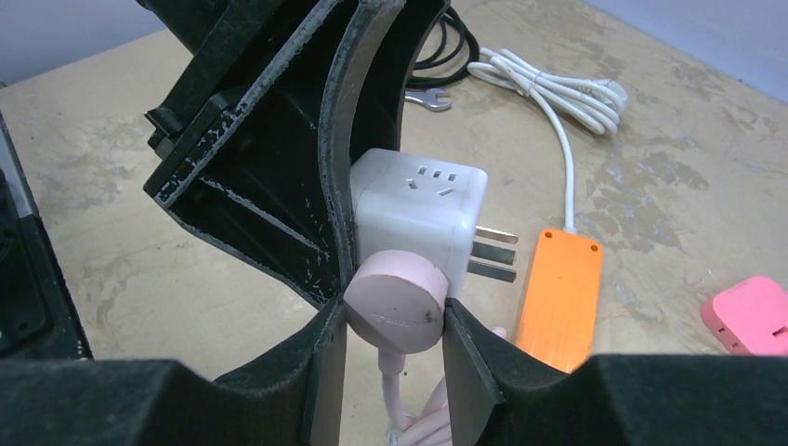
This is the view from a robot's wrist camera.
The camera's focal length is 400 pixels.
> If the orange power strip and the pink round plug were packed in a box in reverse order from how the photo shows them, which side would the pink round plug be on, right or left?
right
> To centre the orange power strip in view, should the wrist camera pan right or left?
right
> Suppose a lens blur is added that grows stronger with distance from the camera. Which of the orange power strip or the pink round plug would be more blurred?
the orange power strip
